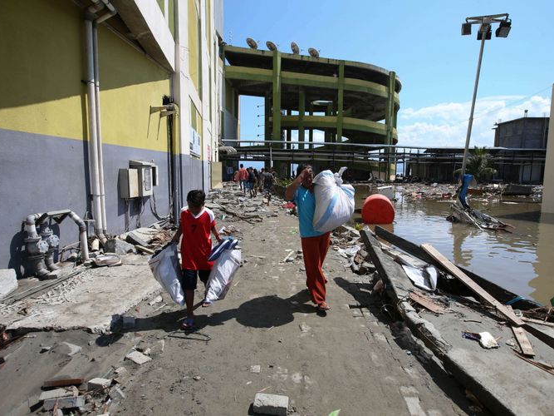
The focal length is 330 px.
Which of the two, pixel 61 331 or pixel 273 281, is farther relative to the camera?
pixel 273 281

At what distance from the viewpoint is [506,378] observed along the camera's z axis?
2608mm

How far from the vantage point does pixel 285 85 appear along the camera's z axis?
1453 inches

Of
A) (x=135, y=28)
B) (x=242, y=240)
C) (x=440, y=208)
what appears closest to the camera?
(x=135, y=28)

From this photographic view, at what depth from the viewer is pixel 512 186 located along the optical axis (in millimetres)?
26865

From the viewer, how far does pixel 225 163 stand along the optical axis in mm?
36638

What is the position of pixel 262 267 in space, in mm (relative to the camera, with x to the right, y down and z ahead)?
(-246, 1056, 5860)

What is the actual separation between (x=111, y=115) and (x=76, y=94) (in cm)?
105

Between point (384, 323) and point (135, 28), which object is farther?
point (135, 28)

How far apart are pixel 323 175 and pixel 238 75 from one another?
3405 cm

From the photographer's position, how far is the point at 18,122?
4.10 metres

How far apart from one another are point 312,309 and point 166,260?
1.87m

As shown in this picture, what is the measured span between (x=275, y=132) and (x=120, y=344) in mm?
35682

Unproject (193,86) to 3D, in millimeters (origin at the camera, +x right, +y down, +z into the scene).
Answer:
(-3171, -4617, 12584)

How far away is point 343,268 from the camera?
19.3 feet

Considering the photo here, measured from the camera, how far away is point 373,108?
46.7 meters

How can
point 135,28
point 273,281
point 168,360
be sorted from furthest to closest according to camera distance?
point 135,28, point 273,281, point 168,360

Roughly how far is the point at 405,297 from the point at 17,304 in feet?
14.2

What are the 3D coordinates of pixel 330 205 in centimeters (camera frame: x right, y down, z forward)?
(63, -3, 381)

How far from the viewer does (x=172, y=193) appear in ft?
32.8

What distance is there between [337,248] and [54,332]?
213 inches

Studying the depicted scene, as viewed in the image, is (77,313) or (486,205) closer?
(77,313)

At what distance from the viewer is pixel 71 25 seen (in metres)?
5.06
